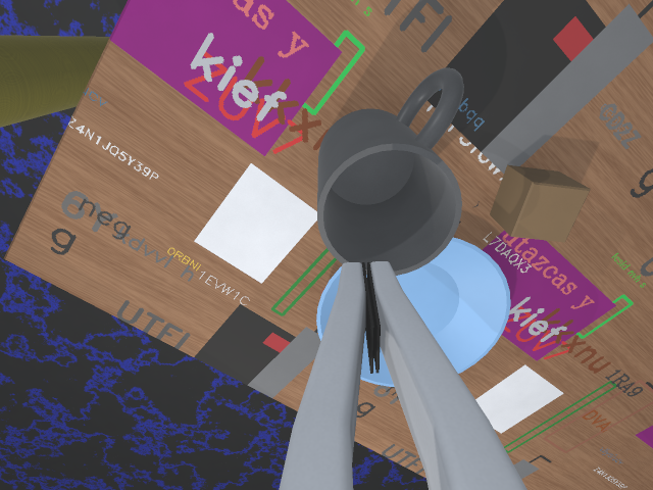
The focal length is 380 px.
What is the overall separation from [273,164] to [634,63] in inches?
9.62

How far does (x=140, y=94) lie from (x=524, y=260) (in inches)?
12.35

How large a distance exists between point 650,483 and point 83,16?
1305mm

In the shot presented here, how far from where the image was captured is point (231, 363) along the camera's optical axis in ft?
1.196

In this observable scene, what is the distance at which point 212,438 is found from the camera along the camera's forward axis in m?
1.566

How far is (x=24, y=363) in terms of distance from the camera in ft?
4.449

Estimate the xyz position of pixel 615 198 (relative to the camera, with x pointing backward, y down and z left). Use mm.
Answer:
(-289, -35, -220)

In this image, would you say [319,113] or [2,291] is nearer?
[319,113]

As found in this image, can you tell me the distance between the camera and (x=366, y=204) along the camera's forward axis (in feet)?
0.933

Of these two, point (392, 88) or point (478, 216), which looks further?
point (478, 216)

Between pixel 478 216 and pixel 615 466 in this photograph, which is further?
pixel 615 466

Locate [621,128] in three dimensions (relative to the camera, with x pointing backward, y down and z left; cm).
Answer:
(-26.4, -8.1, -20.5)

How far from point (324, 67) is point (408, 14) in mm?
58

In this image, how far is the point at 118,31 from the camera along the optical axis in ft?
0.762

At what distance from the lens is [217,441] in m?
1.575

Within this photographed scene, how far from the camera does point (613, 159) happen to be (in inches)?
10.81

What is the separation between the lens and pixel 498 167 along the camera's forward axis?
0.276 meters
